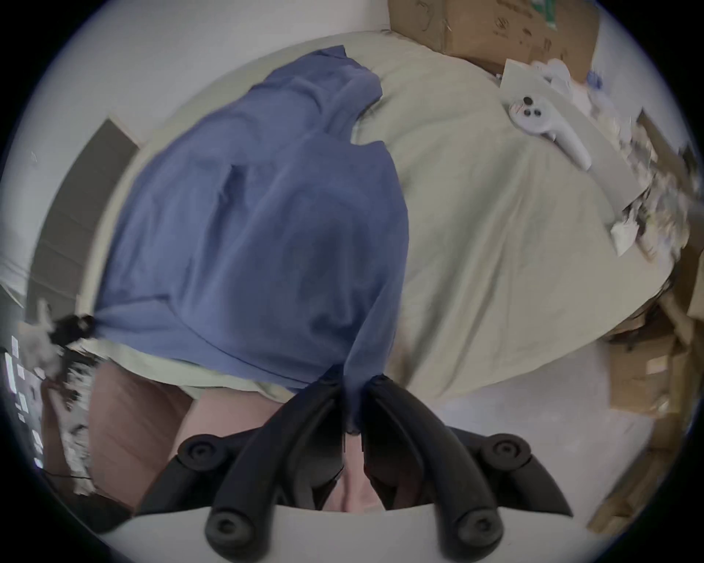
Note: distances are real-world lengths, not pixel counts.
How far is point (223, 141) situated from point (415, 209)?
0.702 feet

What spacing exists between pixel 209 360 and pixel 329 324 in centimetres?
10.7

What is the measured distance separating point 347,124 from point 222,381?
0.272 metres

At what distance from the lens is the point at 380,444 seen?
71 millimetres

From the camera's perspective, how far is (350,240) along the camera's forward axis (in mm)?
141

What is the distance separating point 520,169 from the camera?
0.138 meters

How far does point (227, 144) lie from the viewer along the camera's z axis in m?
0.165

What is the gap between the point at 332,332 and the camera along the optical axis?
0.432 ft

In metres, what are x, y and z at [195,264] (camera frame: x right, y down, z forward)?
(-0.135, -0.015, 0.147)

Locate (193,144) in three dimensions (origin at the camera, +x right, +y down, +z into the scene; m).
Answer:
(-0.196, -0.170, 0.170)

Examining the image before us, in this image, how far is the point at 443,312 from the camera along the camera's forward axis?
129 mm

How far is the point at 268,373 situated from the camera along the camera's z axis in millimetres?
129

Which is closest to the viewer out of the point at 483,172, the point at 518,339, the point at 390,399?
the point at 390,399

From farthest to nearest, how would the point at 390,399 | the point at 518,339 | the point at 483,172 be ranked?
the point at 483,172 → the point at 518,339 → the point at 390,399

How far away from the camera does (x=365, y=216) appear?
0.467 feet

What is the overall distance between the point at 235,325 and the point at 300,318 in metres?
0.049

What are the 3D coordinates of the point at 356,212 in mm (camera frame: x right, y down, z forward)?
(3, -50, 144)

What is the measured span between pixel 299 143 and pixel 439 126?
0.475 feet

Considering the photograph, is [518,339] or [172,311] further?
[172,311]

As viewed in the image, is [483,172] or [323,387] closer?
[323,387]

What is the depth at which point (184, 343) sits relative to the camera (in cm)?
14.0

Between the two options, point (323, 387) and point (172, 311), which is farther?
point (172, 311)

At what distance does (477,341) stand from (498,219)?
9.5 centimetres
